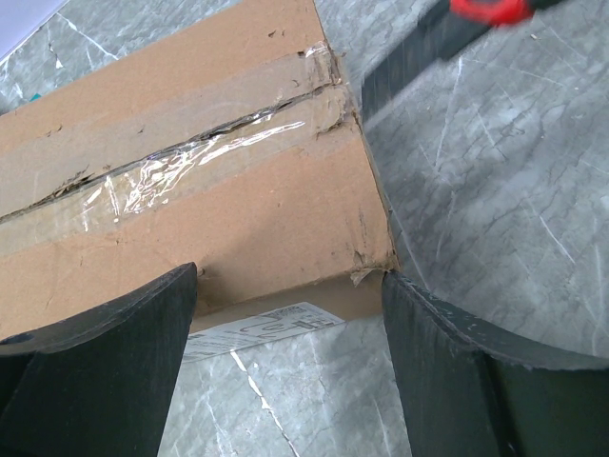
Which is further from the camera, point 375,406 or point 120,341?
point 375,406

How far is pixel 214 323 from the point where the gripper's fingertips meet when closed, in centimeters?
4.2

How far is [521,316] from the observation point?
0.664ft

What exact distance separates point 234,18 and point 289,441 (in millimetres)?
240

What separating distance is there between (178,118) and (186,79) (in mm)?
24

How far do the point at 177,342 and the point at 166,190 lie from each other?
74mm

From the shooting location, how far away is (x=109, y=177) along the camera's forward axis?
185mm

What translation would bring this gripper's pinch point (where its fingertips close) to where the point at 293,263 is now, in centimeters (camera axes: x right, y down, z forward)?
(0.2, -0.5, -0.7)

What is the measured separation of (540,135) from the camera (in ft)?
0.76

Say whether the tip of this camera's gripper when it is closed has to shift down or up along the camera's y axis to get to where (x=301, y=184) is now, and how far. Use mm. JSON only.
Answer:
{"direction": "up", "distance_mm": 37}

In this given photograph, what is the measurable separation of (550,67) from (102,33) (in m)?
0.44

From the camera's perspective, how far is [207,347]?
0.22 metres

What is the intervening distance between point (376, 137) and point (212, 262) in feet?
0.54

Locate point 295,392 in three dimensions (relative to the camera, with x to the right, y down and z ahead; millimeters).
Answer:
(-5, 99, 227)

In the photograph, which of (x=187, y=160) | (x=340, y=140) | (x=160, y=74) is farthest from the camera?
(x=160, y=74)

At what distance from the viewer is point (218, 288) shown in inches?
5.84

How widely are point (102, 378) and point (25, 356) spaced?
0.03m

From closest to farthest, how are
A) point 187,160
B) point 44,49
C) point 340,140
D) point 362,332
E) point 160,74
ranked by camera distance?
point 340,140
point 187,160
point 160,74
point 362,332
point 44,49

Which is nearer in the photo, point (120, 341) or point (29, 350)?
point (29, 350)

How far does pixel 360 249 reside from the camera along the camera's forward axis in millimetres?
136

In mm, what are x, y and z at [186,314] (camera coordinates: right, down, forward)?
(-43, 31, 136)

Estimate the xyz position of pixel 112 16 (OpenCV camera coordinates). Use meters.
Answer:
(-0.219, -0.246, 0.423)

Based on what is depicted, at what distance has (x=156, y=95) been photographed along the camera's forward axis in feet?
0.64

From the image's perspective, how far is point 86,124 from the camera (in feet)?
0.67

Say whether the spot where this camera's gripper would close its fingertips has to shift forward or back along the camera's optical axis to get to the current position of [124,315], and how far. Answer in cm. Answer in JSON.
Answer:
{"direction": "back", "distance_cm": 5.7}

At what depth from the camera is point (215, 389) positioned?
9.57 inches

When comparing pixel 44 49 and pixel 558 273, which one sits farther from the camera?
pixel 44 49
